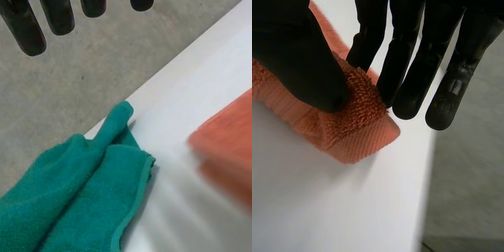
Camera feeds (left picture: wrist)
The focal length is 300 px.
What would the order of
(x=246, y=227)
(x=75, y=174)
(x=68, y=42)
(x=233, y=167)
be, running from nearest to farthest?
(x=246, y=227), (x=233, y=167), (x=75, y=174), (x=68, y=42)

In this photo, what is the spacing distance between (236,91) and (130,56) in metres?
0.36

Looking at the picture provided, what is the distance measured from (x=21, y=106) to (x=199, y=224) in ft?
1.69

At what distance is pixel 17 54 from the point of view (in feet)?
2.05

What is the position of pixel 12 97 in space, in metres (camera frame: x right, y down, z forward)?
(-0.236, -0.060, 0.645)

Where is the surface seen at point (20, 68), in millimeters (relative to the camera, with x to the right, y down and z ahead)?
(-217, -120, 633)

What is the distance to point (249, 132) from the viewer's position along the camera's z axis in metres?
0.27

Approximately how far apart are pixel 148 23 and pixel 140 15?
0.085 feet

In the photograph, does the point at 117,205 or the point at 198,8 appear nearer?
the point at 117,205

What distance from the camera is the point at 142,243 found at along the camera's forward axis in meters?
0.26

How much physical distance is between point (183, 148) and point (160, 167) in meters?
0.03

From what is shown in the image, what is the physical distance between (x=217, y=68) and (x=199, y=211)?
27.0cm

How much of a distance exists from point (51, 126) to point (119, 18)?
0.917ft

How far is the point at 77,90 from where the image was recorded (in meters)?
0.67

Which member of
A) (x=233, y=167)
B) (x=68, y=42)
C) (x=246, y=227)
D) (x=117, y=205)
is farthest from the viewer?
(x=68, y=42)

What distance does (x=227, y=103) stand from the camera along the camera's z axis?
343 mm

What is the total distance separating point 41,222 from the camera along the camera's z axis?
0.32 m

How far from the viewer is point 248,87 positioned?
1.115 ft

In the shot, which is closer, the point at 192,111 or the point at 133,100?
the point at 192,111

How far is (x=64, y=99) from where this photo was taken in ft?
2.19

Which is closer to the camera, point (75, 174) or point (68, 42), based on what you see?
point (75, 174)

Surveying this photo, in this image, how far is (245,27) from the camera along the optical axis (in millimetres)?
511

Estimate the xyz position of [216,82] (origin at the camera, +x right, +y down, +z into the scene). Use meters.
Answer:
(0.128, -0.062, 0.413)
